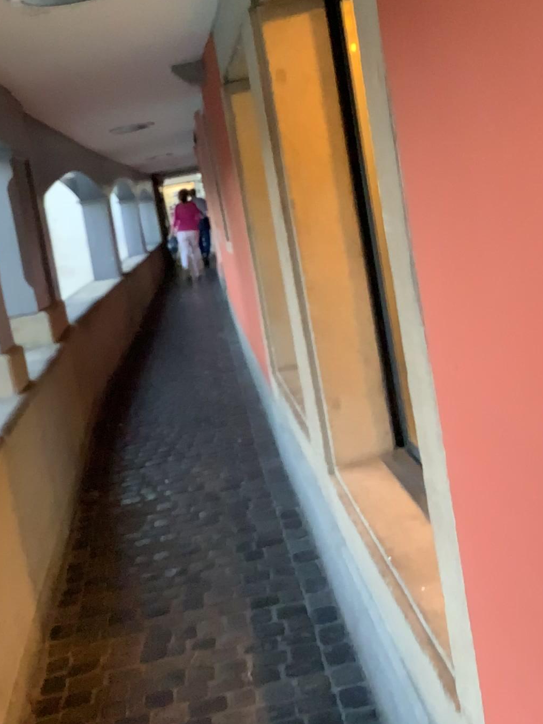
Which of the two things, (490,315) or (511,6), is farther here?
(490,315)

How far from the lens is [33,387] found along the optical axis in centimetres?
395

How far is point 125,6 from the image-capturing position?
2873 millimetres

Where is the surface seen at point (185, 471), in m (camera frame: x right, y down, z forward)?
(-0.45, 0.58, 4.55)

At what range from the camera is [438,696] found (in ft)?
5.24

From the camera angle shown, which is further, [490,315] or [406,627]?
[406,627]

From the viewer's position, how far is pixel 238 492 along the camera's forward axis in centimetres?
414

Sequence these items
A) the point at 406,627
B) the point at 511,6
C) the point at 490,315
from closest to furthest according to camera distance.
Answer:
the point at 511,6 < the point at 490,315 < the point at 406,627

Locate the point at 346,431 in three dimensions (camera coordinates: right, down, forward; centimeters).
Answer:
(22, 20, 258)

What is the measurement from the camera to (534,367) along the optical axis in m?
0.79

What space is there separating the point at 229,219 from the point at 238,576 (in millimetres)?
1842

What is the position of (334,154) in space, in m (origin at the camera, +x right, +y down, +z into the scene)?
(0.18, -0.60, 2.45)

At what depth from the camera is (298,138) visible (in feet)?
7.92

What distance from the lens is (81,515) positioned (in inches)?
161

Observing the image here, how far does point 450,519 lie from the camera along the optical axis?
48.5 inches

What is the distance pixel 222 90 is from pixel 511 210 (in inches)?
135

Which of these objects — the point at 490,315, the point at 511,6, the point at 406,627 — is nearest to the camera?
the point at 511,6

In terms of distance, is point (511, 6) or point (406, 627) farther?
point (406, 627)

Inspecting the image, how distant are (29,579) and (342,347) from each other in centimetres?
134

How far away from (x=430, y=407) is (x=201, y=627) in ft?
6.20

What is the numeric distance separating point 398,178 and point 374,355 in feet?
4.76

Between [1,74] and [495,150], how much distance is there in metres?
3.45

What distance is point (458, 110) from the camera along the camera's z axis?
0.86m
